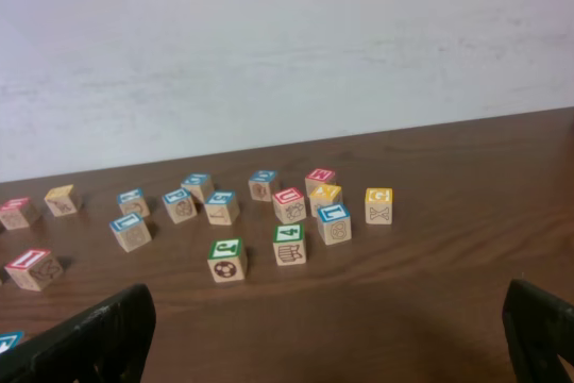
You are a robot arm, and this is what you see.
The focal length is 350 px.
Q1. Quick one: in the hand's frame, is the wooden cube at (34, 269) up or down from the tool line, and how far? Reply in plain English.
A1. It's 146 millimeters down in the gripper's frame.

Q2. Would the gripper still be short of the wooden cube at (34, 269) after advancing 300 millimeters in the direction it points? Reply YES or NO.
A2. NO

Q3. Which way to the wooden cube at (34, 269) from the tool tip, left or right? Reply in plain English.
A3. It's left for the wooden cube at (34, 269).

